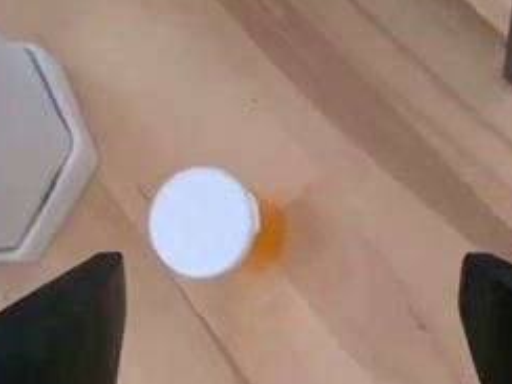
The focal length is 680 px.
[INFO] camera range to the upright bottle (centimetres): 27.7
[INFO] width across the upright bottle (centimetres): 4.3
